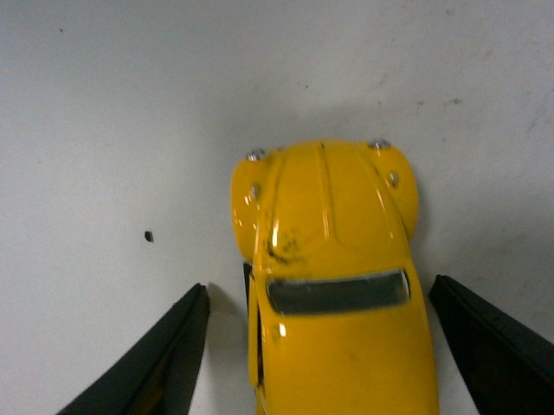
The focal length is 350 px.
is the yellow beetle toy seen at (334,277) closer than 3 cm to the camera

No.

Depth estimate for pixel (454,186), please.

~10.1 cm.

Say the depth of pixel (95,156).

~10.6 cm.

